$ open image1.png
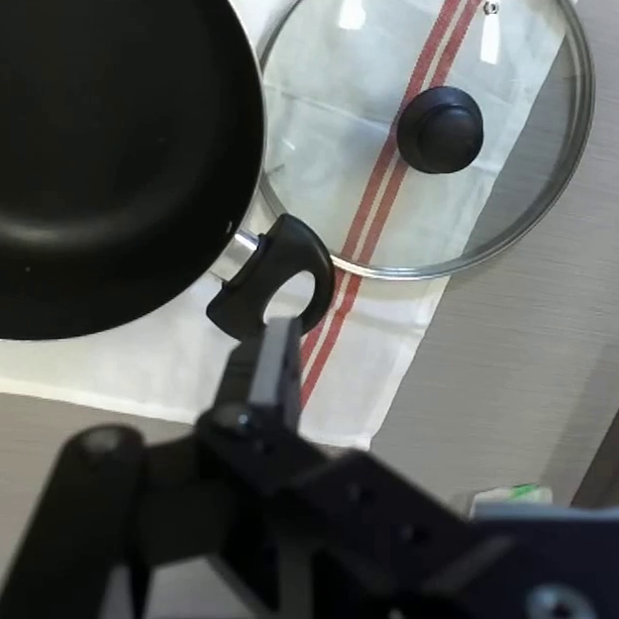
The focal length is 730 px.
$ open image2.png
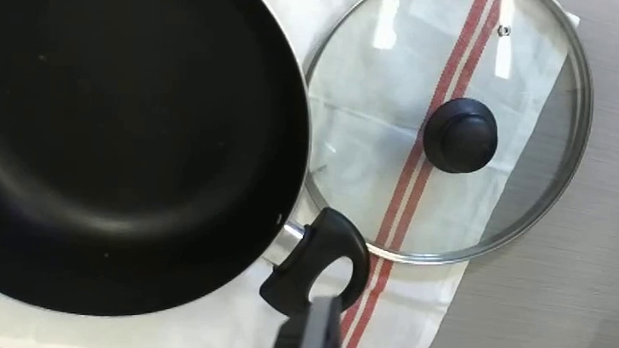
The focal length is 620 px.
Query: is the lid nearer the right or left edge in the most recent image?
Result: right
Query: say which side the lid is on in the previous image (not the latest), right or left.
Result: right
